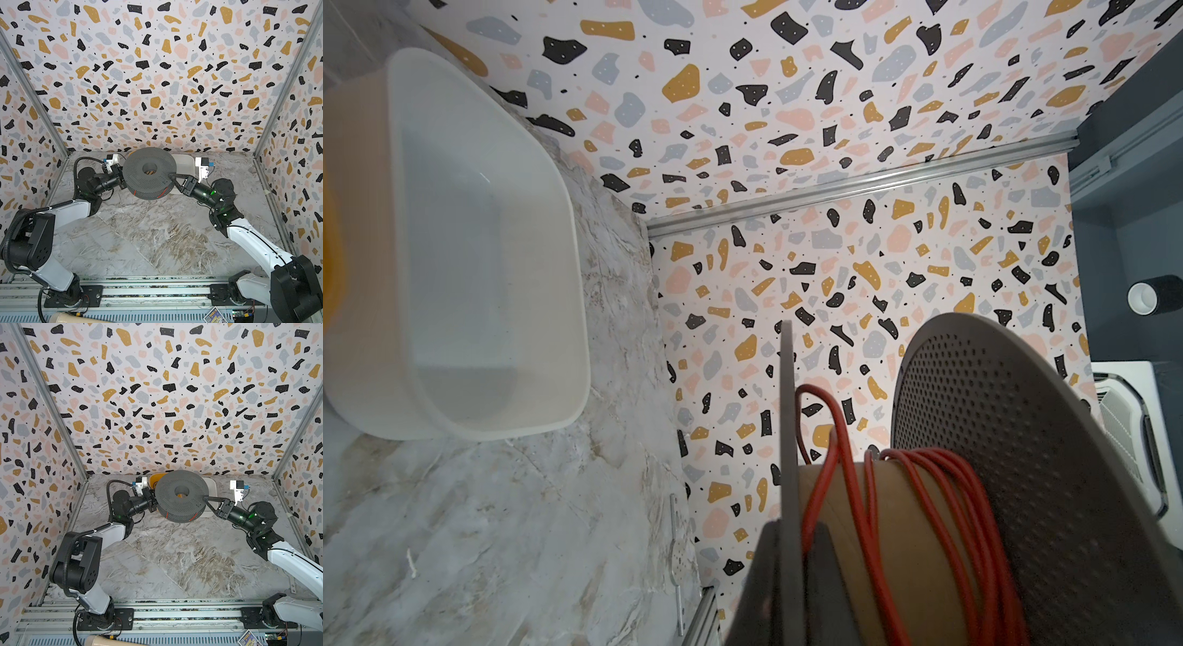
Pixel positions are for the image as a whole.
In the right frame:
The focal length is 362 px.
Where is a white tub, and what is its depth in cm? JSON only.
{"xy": [475, 251], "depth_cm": 31.8}
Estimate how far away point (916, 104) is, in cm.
59.0
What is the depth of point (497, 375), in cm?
31.9
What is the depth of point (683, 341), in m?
0.80
